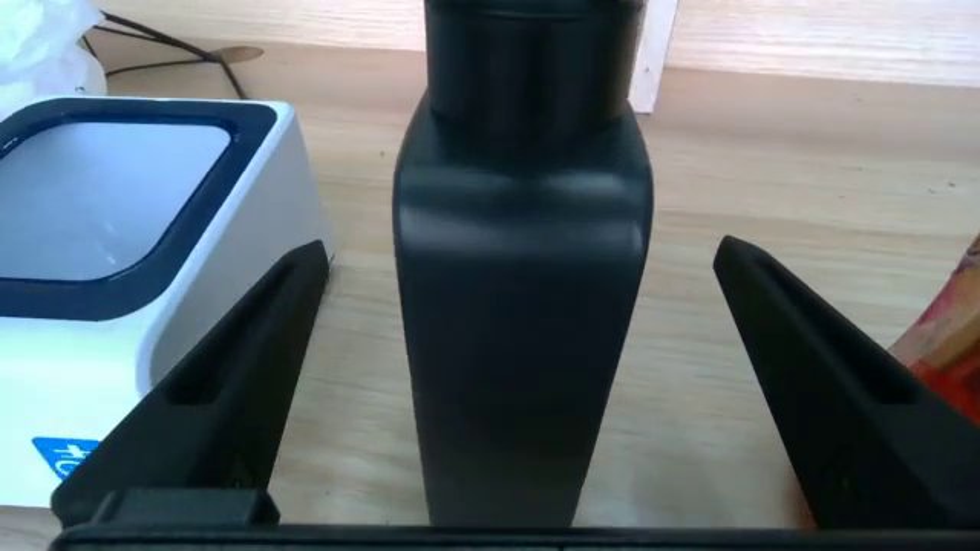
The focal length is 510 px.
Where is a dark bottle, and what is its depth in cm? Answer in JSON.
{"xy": [525, 178], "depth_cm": 6.5}
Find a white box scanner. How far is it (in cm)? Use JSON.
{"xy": [161, 199], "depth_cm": 13.6}
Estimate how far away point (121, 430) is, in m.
0.069
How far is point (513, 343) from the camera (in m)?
0.073
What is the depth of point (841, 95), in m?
0.352
